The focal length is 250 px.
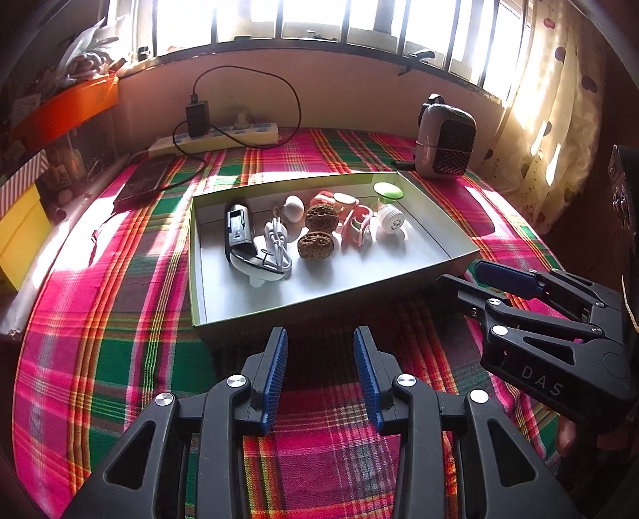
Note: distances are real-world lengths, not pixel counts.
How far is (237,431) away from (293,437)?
77 millimetres

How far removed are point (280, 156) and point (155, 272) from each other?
0.892 feet

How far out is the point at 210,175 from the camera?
0.312 metres

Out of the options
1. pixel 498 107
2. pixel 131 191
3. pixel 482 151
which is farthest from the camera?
pixel 482 151

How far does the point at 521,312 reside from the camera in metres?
0.086

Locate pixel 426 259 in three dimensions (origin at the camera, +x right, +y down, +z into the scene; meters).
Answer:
(0.107, -0.012, 0.232)

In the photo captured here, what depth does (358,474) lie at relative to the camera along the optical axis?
107mm

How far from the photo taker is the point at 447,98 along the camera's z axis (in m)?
0.468

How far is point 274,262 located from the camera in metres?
0.202

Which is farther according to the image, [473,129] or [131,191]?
[473,129]

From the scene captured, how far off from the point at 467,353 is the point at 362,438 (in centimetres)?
10.9

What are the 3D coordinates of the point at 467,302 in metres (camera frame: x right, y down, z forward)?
(0.083, 0.017, 0.120)

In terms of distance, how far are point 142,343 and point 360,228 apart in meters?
0.213

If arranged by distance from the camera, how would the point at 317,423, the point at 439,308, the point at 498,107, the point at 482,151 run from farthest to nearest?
1. the point at 482,151
2. the point at 498,107
3. the point at 439,308
4. the point at 317,423

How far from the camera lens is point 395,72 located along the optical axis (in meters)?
0.417

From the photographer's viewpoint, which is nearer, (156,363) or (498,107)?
(156,363)

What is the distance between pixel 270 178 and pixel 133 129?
434mm

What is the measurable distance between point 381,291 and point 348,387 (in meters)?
0.070

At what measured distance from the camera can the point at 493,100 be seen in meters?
0.466

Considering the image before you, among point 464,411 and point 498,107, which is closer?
point 464,411

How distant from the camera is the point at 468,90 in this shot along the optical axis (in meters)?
0.446

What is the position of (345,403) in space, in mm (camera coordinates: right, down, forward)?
(16, 83, 138)

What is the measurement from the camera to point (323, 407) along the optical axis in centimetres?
13.6
